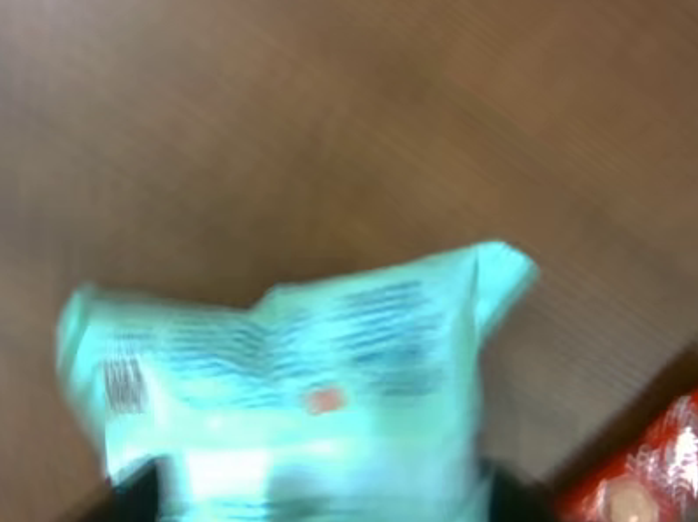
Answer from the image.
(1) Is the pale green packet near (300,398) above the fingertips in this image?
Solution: yes
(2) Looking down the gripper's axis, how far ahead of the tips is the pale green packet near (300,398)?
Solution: roughly 1.9 in
